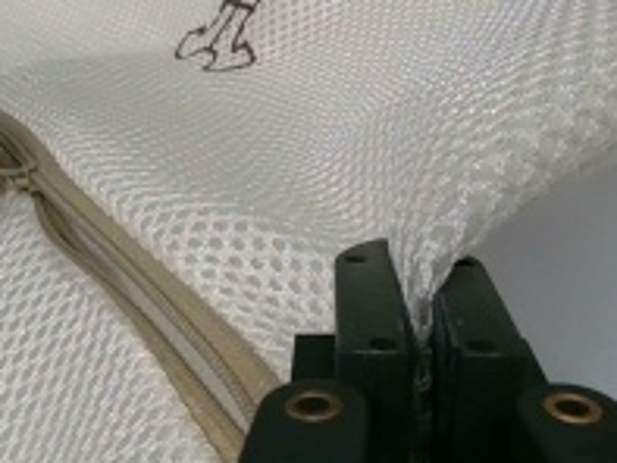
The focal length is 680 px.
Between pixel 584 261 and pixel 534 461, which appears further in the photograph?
pixel 584 261

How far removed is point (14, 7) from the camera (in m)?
0.315

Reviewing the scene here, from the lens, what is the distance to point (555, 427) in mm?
65

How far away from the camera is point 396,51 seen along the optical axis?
218mm

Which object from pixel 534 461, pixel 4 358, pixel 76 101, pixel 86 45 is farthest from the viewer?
pixel 86 45

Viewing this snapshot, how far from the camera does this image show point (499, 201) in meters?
0.109

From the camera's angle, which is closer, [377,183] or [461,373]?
[461,373]

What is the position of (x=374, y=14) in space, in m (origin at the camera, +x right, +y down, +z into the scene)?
(0.022, -0.072, 0.231)

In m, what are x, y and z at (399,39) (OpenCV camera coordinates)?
(0.029, -0.061, 0.220)

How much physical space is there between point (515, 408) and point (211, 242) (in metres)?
0.074

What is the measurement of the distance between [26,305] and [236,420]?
68 mm

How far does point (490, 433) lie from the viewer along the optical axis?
7.6 centimetres

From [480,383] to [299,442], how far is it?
24 millimetres

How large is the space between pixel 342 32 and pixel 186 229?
125 mm

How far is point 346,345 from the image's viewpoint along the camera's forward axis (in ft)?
0.261

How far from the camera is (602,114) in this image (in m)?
0.115

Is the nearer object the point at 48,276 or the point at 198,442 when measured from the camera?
the point at 198,442

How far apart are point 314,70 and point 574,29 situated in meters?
0.104

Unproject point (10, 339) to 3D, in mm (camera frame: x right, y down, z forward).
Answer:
(-61, 22, 142)

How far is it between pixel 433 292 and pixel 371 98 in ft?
0.404

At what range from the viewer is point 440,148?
0.134 m

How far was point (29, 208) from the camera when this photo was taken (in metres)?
0.165

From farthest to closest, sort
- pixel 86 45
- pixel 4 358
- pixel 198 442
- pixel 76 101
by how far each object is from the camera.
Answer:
pixel 86 45 → pixel 76 101 → pixel 4 358 → pixel 198 442
